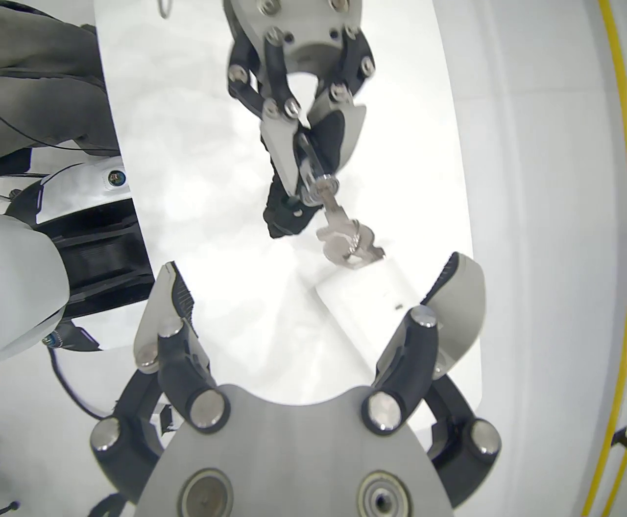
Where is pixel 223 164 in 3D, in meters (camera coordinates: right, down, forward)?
(-0.139, -0.148, 0.401)

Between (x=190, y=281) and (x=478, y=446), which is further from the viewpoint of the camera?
(x=190, y=281)

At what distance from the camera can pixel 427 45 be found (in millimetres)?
381

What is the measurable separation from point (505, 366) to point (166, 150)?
5.725 ft

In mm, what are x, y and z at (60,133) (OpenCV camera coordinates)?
(-592, -287, 528)

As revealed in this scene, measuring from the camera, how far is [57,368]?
3.515 feet

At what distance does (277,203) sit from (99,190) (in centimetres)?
74.1

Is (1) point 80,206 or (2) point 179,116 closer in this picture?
(2) point 179,116

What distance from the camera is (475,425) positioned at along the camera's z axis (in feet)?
0.22

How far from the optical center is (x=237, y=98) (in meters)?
0.13

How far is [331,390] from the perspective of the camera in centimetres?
46.4

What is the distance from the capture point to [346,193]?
41.3cm

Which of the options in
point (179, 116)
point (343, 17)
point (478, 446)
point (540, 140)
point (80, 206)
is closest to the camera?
point (478, 446)

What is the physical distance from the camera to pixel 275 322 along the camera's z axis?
0.44m

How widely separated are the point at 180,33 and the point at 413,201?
1.625 feet

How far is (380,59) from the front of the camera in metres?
0.38

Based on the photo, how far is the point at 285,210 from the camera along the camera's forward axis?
0.18m

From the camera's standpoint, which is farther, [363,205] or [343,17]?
[363,205]

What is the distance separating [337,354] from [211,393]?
1.437 feet

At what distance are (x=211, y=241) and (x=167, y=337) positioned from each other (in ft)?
1.18

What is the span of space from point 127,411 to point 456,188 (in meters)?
0.51

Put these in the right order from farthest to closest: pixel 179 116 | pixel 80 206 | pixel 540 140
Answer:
pixel 540 140 > pixel 80 206 > pixel 179 116

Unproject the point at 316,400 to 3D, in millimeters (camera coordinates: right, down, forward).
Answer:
(25, 303, 466)
